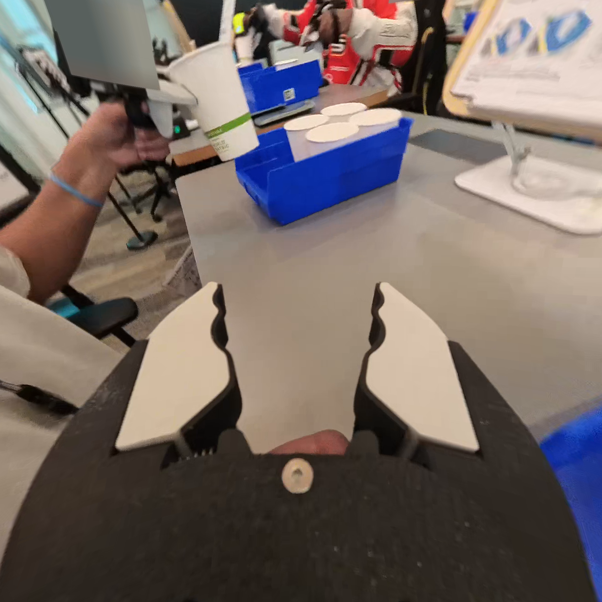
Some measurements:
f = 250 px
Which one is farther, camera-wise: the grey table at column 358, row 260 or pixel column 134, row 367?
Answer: The grey table at column 358, row 260.
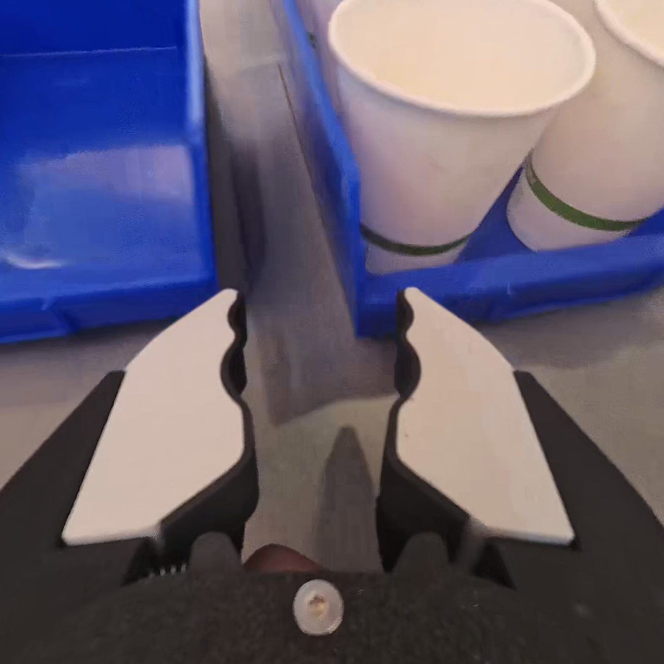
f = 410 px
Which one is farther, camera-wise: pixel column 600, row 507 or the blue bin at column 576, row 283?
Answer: The blue bin at column 576, row 283.
